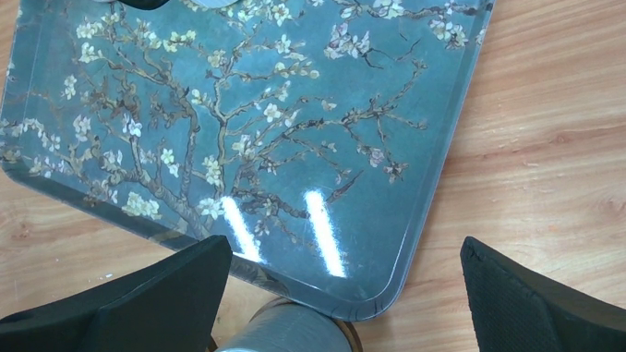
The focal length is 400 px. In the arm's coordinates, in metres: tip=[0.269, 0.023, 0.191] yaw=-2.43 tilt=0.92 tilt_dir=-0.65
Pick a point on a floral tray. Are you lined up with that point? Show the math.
Floral tray: at (246, 121)
Spot straight below the gripper: (407, 221)
Error right in the image: about -0.138 m
Error up in the image: about 0.085 m
Image right, in the arm's axes = (cos(yaw), sin(yaw)) = (cos(-2.43), sin(-2.43)) = (-0.757, -0.653)
Image up, in the arm's axes = (-sin(yaw), cos(yaw)) = (0.653, -0.757)
Move = error right * image right + error up * image up = -0.138 * (-0.757, -0.653) + 0.085 * (0.653, -0.757) = (0.160, 0.026) m
New position = tip + move = (0.269, 0.023) + (0.160, 0.026) = (0.429, 0.049) m
Distance to move = sqrt(0.160^2 + 0.026^2) = 0.162 m
Lined up (within 0.02 m)? 0.162 >= 0.02, so no
